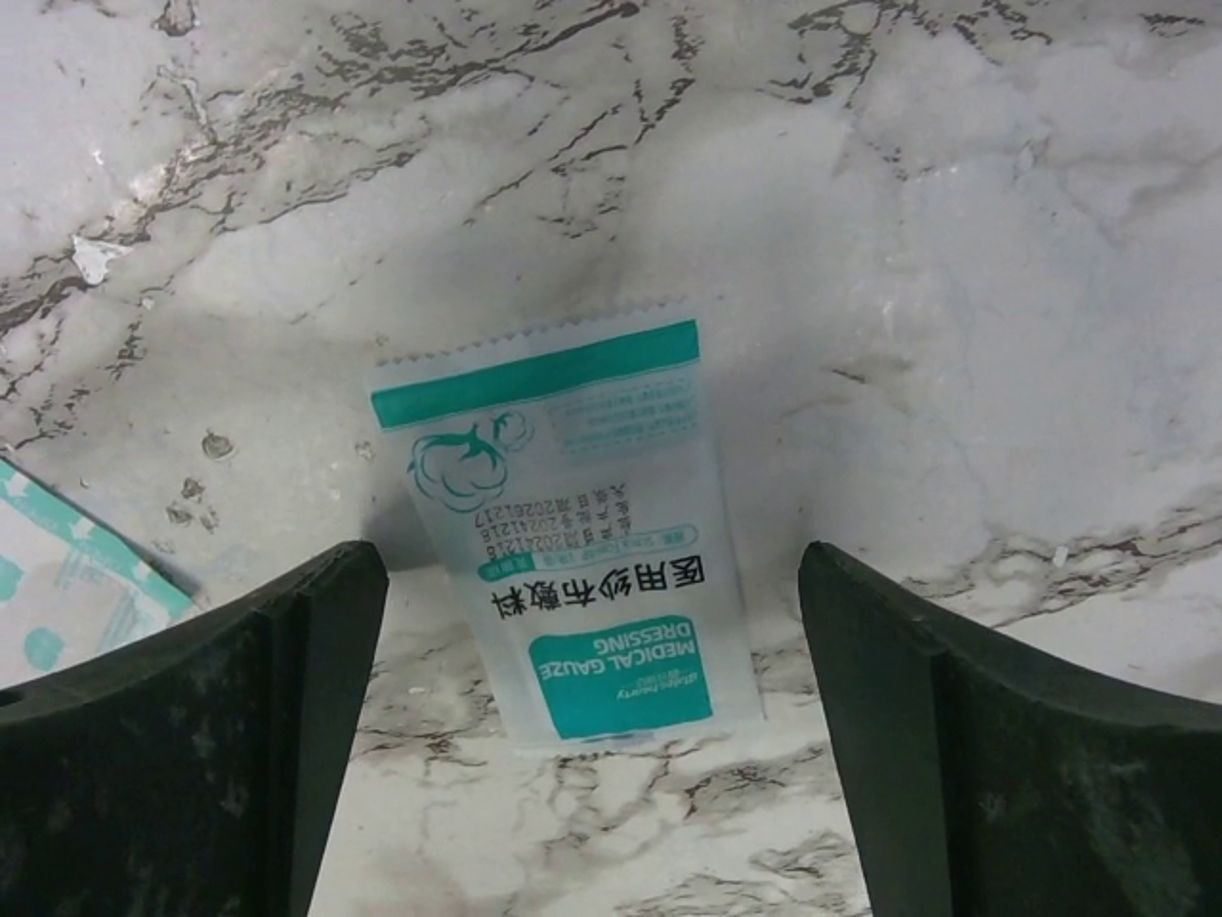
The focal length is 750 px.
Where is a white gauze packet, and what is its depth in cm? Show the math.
Pixel: (558, 449)
Edge pixels: (443, 560), (722, 513)
Apparent size = √((722 - 443)² + (560 - 513)²) = 283 px
Actual size ≈ 5.8 cm
Distance = focal length · actual size / apparent size = 750 · 5.8 / 283 = 15.4 cm
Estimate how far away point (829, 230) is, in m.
0.125
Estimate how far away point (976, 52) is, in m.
0.113
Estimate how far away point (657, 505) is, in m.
0.149
